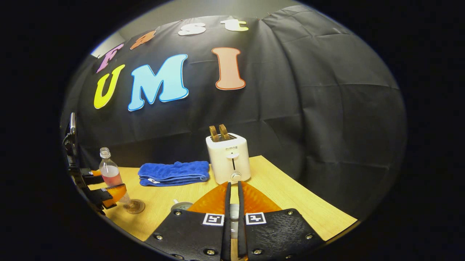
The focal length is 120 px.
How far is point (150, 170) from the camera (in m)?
0.39
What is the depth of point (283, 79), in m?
0.51
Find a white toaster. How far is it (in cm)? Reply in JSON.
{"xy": [228, 151], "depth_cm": 32.7}
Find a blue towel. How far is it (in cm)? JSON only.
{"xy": [178, 174], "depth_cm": 38.1}
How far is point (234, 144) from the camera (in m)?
0.33
